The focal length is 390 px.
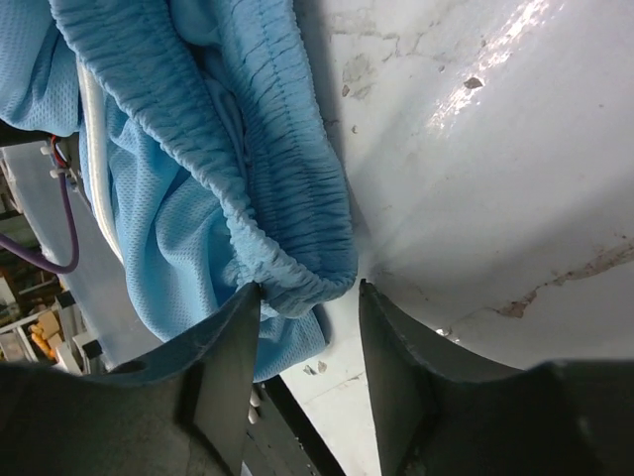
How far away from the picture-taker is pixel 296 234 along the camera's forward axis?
0.143 m

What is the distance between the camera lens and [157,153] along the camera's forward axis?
0.500ft

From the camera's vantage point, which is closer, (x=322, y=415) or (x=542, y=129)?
(x=542, y=129)

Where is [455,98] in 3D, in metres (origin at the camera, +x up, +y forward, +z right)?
(0.037, 0.102, 0.037)

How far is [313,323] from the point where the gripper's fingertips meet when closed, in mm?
30

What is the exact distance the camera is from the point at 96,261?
18.67 inches

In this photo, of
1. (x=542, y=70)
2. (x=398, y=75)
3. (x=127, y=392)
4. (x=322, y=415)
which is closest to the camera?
(x=127, y=392)

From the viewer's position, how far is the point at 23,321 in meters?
3.135

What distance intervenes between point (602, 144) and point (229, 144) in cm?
11.6

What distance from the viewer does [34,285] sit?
3.946 meters

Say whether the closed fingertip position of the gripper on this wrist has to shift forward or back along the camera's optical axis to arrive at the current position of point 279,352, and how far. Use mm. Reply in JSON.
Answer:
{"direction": "forward", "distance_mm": 25}

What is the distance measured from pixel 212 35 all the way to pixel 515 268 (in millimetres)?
132

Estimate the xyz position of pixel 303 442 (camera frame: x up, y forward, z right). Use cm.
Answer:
(-12.9, 24.4, -0.7)

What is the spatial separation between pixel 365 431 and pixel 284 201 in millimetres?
123

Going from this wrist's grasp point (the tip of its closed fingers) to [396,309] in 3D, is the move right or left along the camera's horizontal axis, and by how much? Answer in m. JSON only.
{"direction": "right", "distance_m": 0.026}

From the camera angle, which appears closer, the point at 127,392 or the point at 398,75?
the point at 127,392

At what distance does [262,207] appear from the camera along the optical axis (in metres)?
0.149

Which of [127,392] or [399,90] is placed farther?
[399,90]

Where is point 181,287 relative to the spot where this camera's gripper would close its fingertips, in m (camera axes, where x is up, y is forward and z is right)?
(0.000, 0.021, -0.057)

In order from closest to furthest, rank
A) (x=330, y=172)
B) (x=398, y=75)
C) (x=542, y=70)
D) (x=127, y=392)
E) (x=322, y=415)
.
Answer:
(x=127, y=392), (x=542, y=70), (x=398, y=75), (x=330, y=172), (x=322, y=415)

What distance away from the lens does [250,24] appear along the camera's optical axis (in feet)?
0.420

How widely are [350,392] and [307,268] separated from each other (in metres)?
0.081

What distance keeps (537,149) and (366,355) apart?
85 mm

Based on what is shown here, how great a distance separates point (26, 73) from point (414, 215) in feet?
0.540

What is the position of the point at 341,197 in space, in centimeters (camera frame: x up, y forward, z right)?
(1.5, 13.8, 0.9)

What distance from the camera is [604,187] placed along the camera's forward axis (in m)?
0.086

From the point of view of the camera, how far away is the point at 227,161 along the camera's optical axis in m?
0.141
